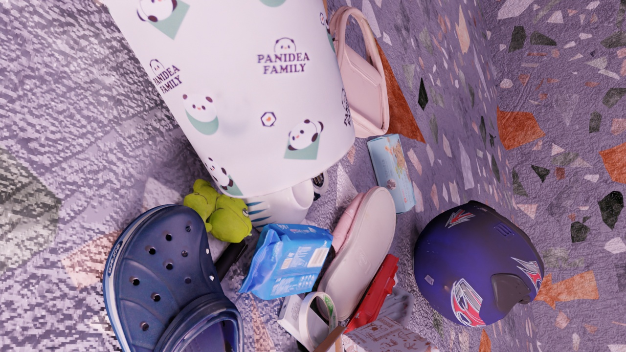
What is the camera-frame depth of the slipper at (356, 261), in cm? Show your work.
Opposite edges: (388, 190), (330, 296)
Physical size across the view ≈ 21.2 cm
Apparent size = √((388 − 330)² + (296 − 190)²) = 121 px
Focal length ≈ 450 px
Distance = focal length × physical size ÷ apparent size = 450 × 21.2 ÷ 121 = 78.8 cm
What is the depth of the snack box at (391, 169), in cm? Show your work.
Opposite edges: (382, 135), (403, 213)
Physical size across the view ≈ 17.9 cm
Apparent size = √((403 − 382)² + (213 − 135)²) = 81 px
Distance = focal length × physical size ÷ apparent size = 450 × 17.9 ÷ 81 = 99.4 cm
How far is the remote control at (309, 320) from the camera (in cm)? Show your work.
Opposite edges: (311, 292), (311, 351)
Physical size across the view ≈ 8.7 cm
Apparent size = 351 − 292 = 59 px
Distance = focal length × physical size ÷ apparent size = 450 × 8.7 ÷ 59 = 66.4 cm
